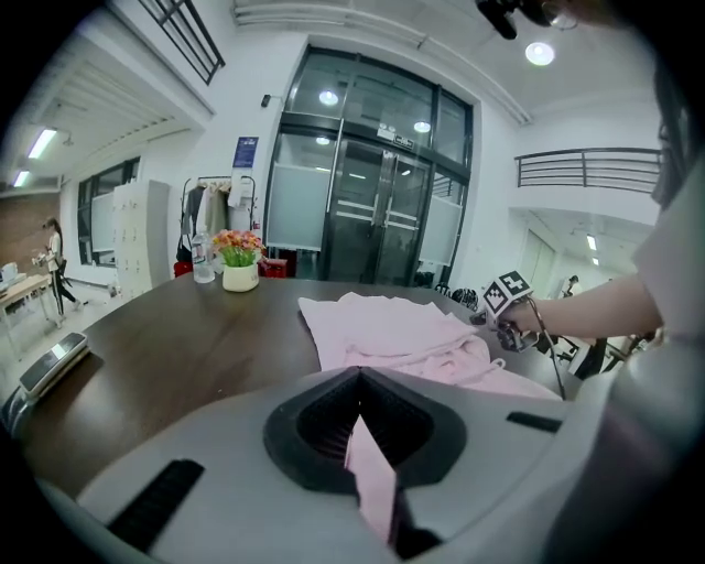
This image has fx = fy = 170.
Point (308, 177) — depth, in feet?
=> about 7.3 feet
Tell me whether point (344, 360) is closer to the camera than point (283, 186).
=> yep
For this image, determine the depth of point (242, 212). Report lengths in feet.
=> about 6.1 feet
